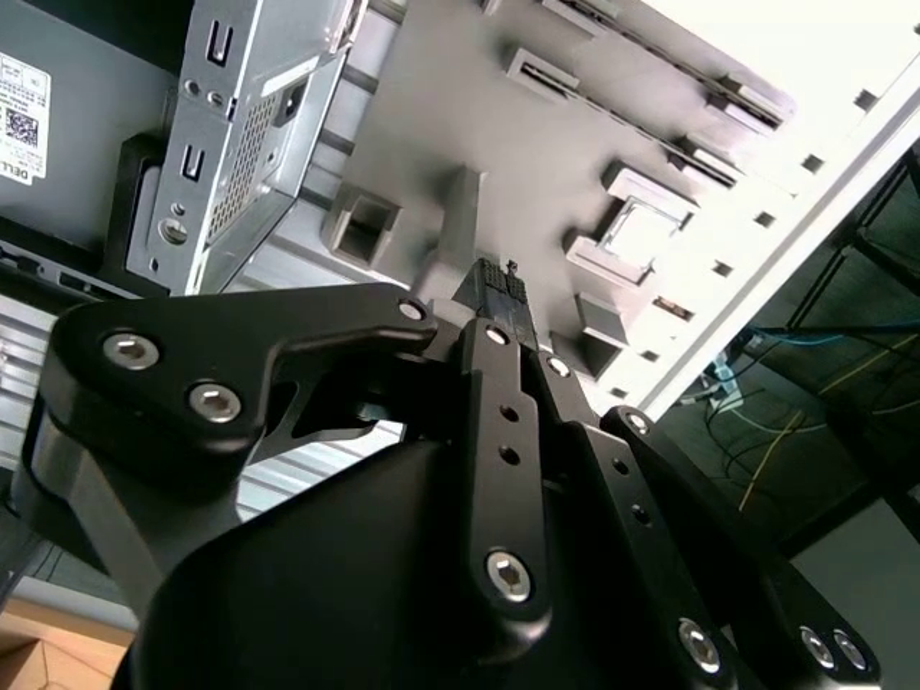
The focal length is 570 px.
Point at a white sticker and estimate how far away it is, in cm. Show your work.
Location: (23, 85)
Edge pixels: (25, 65), (25, 183)
Size in the image = 183 - 65 = 118 px
True size ≈ 4.0 cm
Depth = focal length · true size / size in the image = 570 · 4.0 / 118 = 19.3 cm
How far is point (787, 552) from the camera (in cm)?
177.0
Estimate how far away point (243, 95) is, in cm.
17.0
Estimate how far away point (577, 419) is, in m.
0.115
